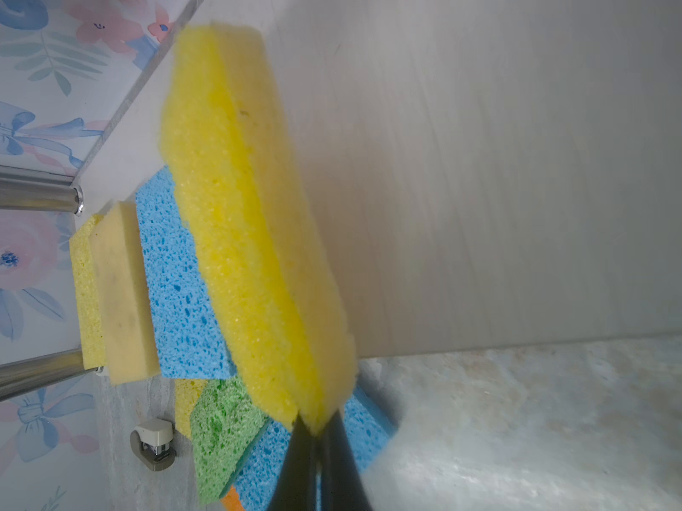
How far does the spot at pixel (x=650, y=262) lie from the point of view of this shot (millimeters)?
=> I'd say 74 mm.
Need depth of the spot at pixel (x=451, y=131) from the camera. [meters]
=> 0.096 m from the camera.
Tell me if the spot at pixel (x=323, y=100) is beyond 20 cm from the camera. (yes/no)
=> No
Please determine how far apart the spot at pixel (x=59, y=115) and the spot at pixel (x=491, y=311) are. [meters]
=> The distance is about 0.603 m.
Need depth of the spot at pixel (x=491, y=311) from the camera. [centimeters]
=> About 9.1 cm from the camera.
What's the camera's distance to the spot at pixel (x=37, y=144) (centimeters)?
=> That's 44.2 cm.
